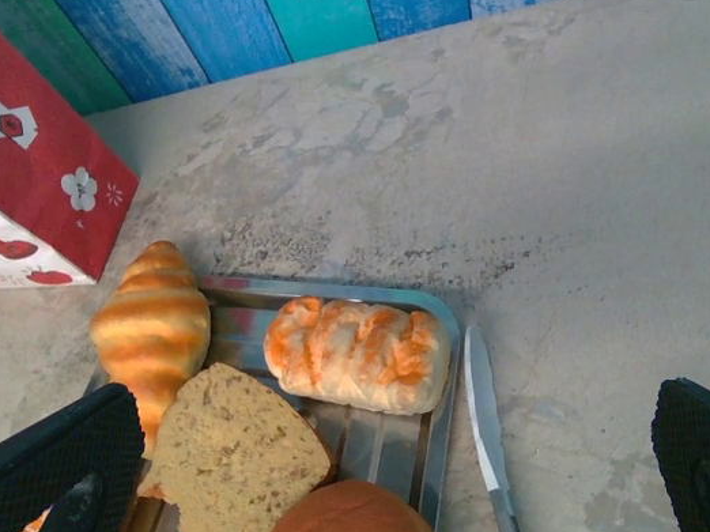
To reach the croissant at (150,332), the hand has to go left.
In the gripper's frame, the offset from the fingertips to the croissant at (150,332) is 15.9 cm left, 14.7 cm down and 20.3 cm forward.
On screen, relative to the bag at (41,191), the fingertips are lower.
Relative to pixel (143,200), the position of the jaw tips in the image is lower.
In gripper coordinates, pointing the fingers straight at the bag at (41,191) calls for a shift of 26.5 cm left and 8.6 cm down.
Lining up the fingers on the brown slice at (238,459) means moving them 9.1 cm left and 19.0 cm down.
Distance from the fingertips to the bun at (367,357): 20.0 cm.
